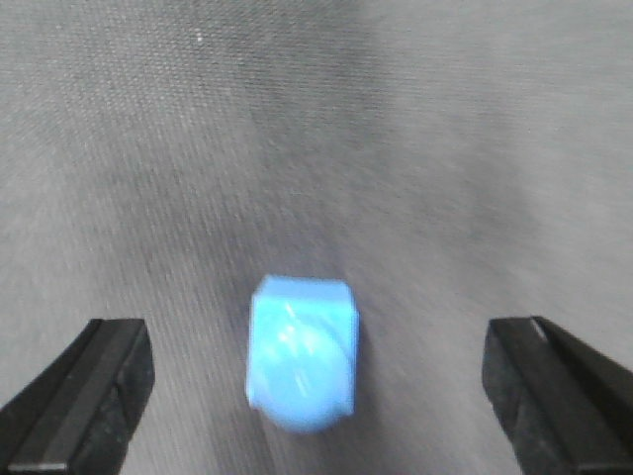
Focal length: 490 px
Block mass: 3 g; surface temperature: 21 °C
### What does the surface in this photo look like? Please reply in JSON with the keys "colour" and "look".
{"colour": "dark grey", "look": "woven, fabric-like"}

### From the camera's viewpoint, is the point at 505,254 closer in than the point at 289,416? Write 1 for yes and 0 for no.
0

### Do you think the point at 240,343 or the small bright blue solid block @ 303,366 is closer to the camera?
small bright blue solid block @ 303,366

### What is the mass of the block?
3 g

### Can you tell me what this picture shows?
A small bright blue block sits on a dark grey, fabric-like surface, with two black gripper fingers at the lower corners of the view.

